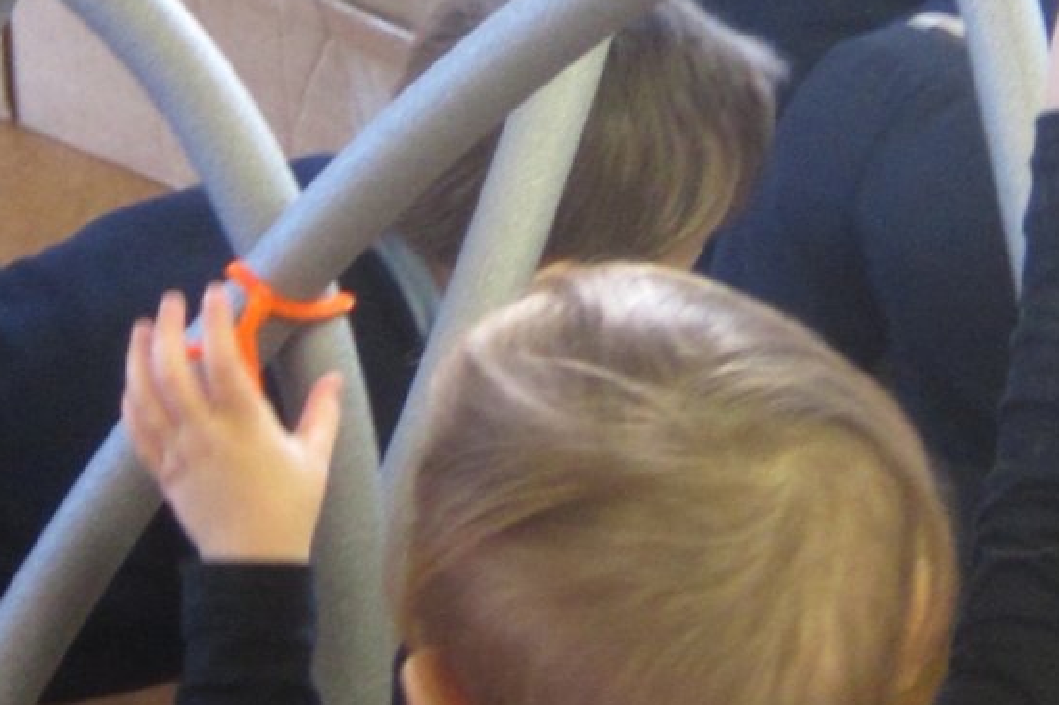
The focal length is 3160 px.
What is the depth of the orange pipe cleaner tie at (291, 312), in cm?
106.2
